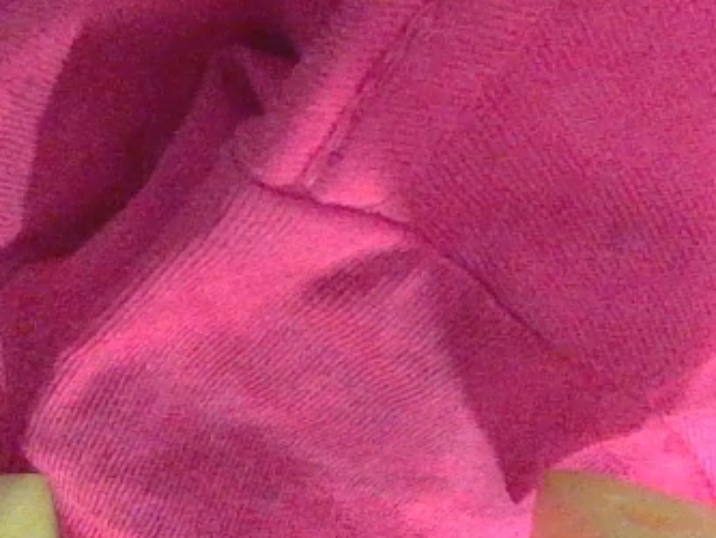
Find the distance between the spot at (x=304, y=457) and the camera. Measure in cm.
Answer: about 9.4cm
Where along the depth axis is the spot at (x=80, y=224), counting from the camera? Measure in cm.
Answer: about 9.0cm
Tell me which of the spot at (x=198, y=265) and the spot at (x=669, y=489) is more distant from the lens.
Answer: the spot at (x=669, y=489)
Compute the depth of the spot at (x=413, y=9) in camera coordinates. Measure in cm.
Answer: about 7.7cm
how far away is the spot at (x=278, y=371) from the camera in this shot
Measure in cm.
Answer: about 9.0cm
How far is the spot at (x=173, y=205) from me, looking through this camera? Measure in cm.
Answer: about 8.5cm
